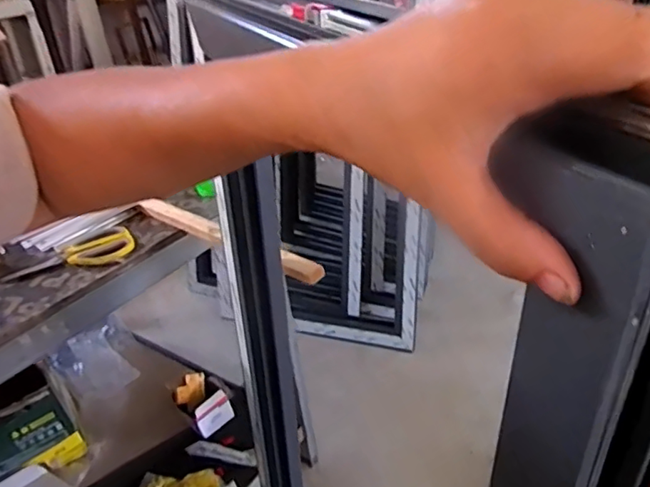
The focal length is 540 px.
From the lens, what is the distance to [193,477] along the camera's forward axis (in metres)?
1.29

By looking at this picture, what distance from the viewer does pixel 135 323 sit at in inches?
82.53

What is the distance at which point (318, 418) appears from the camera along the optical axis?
5.522ft

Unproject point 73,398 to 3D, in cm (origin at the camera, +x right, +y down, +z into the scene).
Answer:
(-65.8, 41.3, 154.8)

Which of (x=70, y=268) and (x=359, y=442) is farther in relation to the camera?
(x=359, y=442)

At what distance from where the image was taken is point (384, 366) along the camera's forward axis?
68.39 inches

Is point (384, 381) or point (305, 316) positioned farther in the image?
point (305, 316)

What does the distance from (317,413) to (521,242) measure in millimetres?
1624

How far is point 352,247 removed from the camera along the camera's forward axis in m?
1.75

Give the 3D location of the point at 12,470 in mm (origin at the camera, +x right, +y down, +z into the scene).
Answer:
(-693, 511, 1326)

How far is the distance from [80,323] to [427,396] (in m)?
1.02

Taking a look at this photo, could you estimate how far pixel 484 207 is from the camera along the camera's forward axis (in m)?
0.18

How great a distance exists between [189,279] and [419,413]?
1.08 metres

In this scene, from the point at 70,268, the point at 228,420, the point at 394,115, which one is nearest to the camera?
the point at 394,115

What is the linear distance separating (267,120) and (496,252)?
10.8cm

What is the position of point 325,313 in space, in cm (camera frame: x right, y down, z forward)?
(0.7, 24.6, 191.8)

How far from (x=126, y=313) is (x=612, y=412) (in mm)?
2080

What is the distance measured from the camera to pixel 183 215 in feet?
2.98

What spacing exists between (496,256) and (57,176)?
0.24m

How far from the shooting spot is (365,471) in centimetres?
139.8

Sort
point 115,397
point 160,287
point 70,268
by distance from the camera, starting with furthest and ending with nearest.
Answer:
point 160,287 → point 115,397 → point 70,268

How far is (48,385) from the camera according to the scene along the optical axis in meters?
1.31
